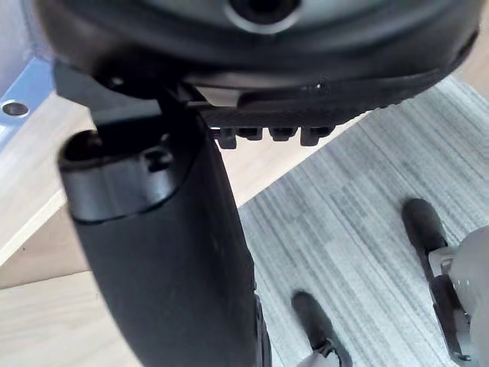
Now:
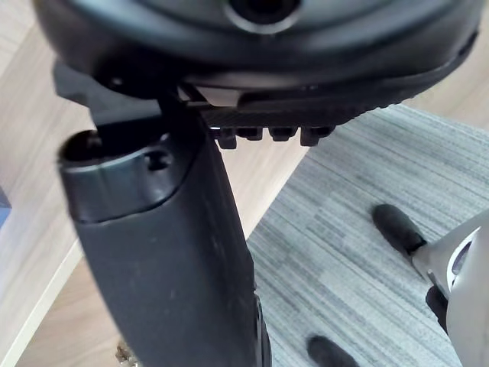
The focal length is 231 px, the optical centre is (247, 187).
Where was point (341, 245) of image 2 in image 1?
[358, 222]
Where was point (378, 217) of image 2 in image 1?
[408, 210]
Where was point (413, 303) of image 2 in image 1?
[408, 297]
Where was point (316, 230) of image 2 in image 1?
[339, 201]
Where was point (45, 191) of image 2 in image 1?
hidden
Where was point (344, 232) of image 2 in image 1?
[366, 213]
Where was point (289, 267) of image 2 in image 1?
[299, 226]
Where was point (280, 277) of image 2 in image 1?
[288, 231]
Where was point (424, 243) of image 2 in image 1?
[443, 247]
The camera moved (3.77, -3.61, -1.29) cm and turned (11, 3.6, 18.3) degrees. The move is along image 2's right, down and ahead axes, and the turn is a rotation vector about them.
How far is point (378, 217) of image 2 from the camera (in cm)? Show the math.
Match in image 1: (408, 210)
Lens distortion: small
Corrected for the turn = (408, 210) rotated by (-11, -3.6, -18.3) degrees = (396, 204)
Parallax in x = 396 - 378 = 18 px
Pixels from centre = 396 - 247 = 149 px
Depth = (focal length * move right - pixels from centre * move ahead) / parallax = (231 * 3.77 - 149 * (-1.29)) / 18 = (870.87 - (-192.21)) / 18 = 1063.08 / 18 = 59.1 cm
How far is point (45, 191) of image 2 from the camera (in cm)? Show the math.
Match in image 1: hidden, so can't triangulate
Depth by eye ~ 24.9 cm
